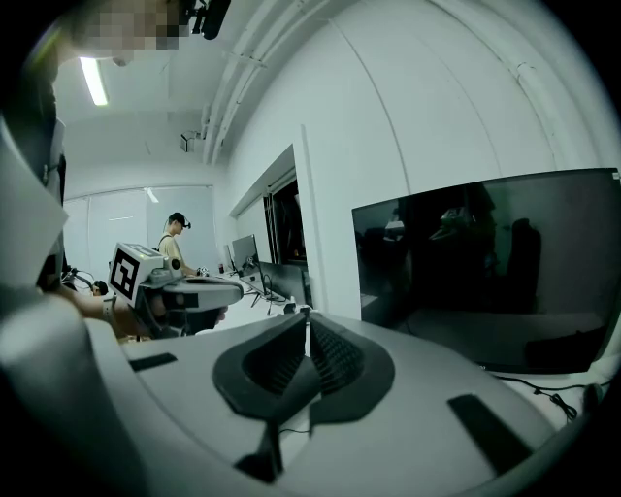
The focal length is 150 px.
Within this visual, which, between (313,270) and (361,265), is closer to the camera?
(361,265)

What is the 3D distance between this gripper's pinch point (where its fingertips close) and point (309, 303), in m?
0.808

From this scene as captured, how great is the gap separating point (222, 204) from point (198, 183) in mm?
587

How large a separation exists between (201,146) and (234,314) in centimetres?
285.2

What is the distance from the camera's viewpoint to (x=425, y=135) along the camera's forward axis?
338 mm

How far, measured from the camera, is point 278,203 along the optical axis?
4.974 ft

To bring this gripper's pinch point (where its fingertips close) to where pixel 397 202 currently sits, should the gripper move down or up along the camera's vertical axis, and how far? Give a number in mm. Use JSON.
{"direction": "up", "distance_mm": 139}

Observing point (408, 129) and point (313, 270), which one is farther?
point (313, 270)

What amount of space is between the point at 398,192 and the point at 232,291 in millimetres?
548

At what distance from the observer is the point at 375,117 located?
1.470 ft

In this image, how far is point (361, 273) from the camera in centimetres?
36.7

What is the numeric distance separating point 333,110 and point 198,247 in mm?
2655

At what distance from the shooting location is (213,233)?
231.8 centimetres

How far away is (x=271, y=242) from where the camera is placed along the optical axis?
159.7 cm

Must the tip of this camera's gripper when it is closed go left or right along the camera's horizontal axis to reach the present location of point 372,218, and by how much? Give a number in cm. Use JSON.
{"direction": "right", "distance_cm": 15.3}

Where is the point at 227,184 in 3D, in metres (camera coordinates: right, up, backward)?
(-1.547, 1.097, -2.442)

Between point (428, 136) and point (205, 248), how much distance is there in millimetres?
2917

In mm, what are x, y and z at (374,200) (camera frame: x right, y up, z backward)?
(245, 164, -523)

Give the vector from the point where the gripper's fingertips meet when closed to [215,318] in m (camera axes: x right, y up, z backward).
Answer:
(-0.116, -0.046, -0.054)

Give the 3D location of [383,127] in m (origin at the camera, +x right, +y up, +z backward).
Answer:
(0.279, 0.437, -0.434)

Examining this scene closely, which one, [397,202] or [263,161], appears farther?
[263,161]

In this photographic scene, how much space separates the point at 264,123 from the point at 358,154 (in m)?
1.158

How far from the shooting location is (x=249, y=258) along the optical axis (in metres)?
0.919

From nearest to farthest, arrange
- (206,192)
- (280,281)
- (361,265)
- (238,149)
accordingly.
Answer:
(361,265) < (280,281) < (238,149) < (206,192)

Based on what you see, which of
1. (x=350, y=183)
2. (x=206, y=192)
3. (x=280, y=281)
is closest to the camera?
(x=350, y=183)

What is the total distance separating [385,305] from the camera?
1.053ft

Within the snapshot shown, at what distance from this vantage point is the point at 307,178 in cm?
76.9
